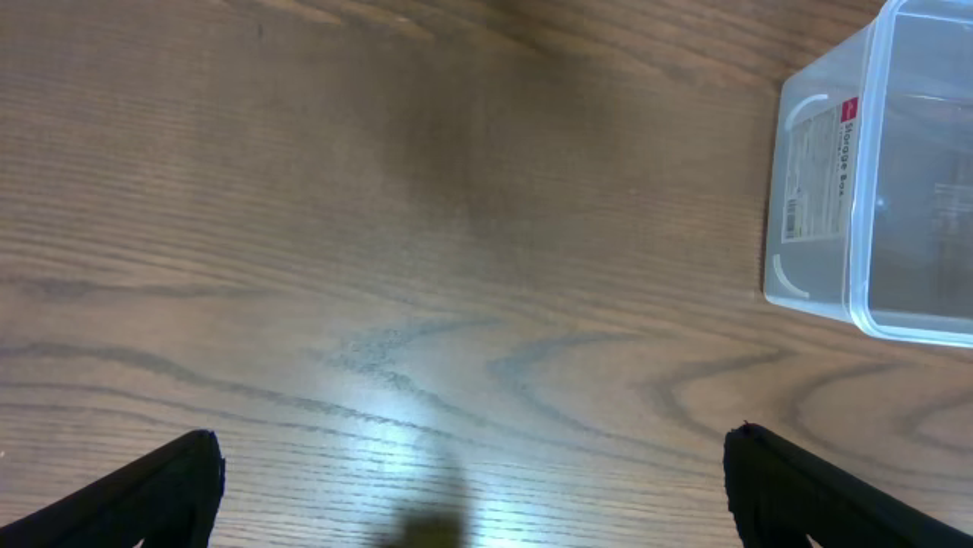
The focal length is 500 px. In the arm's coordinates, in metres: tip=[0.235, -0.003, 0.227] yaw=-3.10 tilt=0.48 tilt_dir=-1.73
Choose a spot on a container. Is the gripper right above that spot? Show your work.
Container: pixel (870, 215)
Spot straight below the gripper: (451, 327)
Error right in the image ~ 0.210 m
Error up in the image ~ 0.068 m
Image right, in the arm's axes = (cos(yaw), sin(yaw)) = (cos(-3.10), sin(-3.10)) = (-0.999, -0.042)
Image up, in the arm's axes = (-sin(yaw), cos(yaw)) = (0.042, -0.999)
Move = error right * image right + error up * image up = 0.210 * (-0.999, -0.042) + 0.068 * (0.042, -0.999) = (-0.207, -0.077) m
New position = tip + move = (0.235, -0.003) + (-0.207, -0.077) = (0.028, -0.080) m
Length of the move = sqrt((-0.207)**2 + (-0.077)**2) = 0.221 m
Lined up (within 0.02 m)? 0.221 >= 0.02, so no
